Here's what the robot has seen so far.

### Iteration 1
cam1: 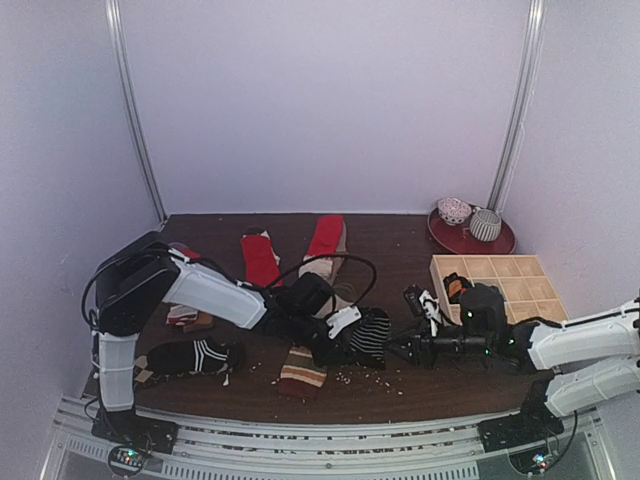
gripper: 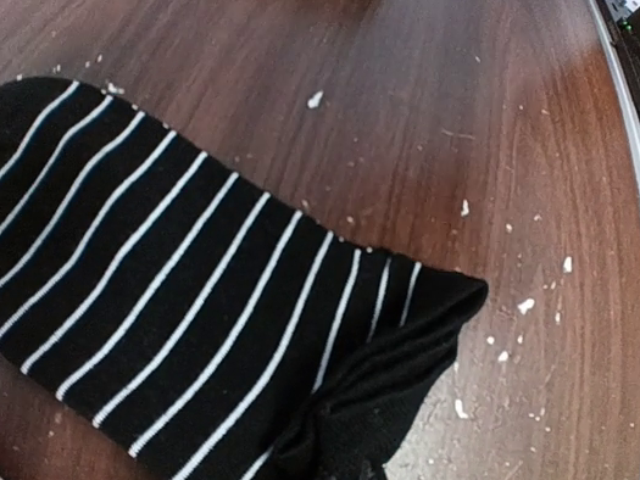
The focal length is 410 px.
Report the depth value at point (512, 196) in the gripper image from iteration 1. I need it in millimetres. 147
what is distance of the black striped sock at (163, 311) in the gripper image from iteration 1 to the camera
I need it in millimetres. 94

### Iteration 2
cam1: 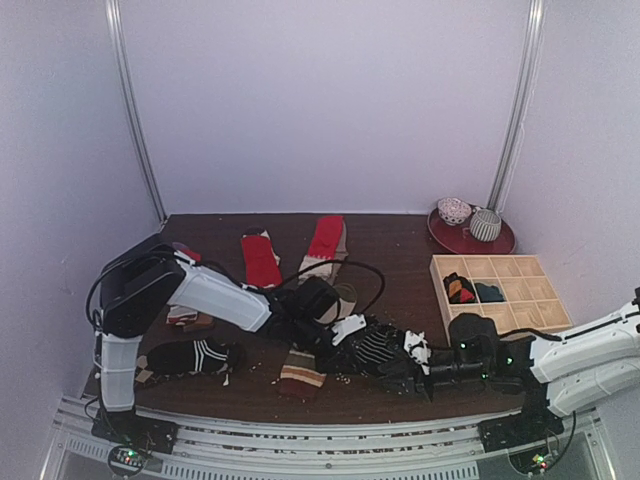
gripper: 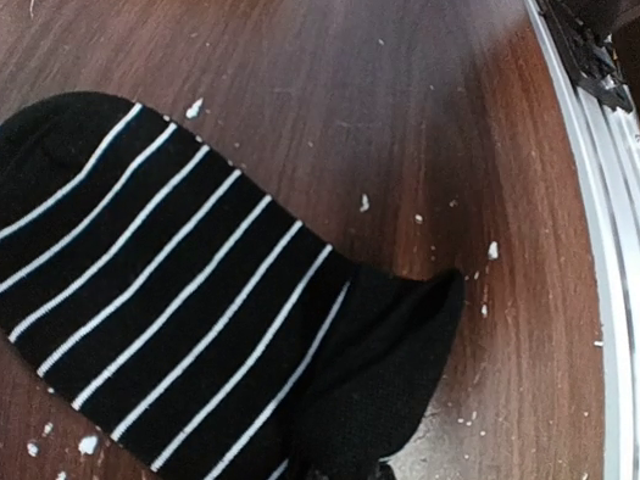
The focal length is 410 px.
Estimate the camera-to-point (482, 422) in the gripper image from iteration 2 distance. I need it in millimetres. 114
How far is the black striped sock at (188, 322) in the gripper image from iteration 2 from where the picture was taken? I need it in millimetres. 96
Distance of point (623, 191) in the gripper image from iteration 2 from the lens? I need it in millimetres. 197
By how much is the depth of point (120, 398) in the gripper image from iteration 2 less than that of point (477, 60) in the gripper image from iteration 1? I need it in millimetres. 90
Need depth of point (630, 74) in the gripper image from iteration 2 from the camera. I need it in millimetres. 72
